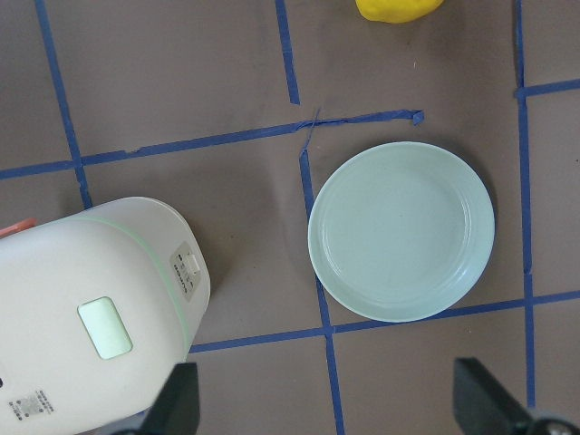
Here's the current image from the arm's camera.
So how far away from us is pixel (339, 240) in this picture? (in cm) Roughly is fine.
46

Depth of pixel (567, 41) from the viewer? (in cm) Roughly is fine.
43

Give an estimate of the distance between pixel (522, 82) and pixel (410, 285). (in cm) Roughly is fine.
25

What's the camera depth reading for pixel (522, 82)? (in cm) Roughly is fine.
44

